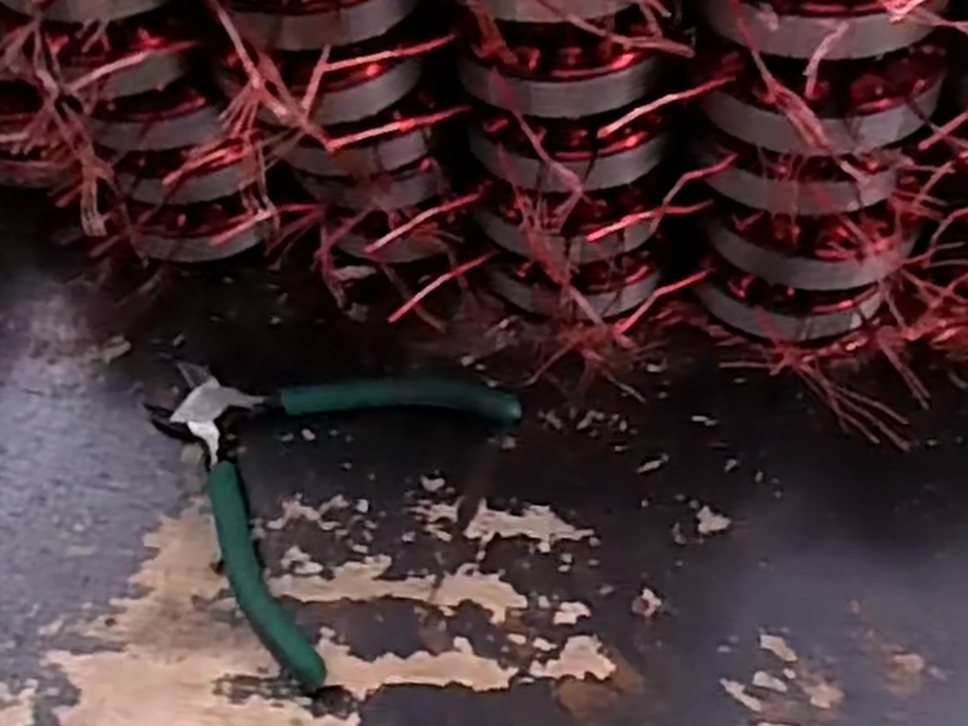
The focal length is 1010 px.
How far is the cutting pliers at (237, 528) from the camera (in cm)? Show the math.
Edges: (515, 397), (303, 690)
True size parallel to the image plane ~ 14.5 cm
Size in the image = sqrt((515 - 303)**2 + (690 - 397)**2) = 362 px
Depth = focal length * true size / size in the image = 1010 * 14.5 / 362 = 40.5 cm
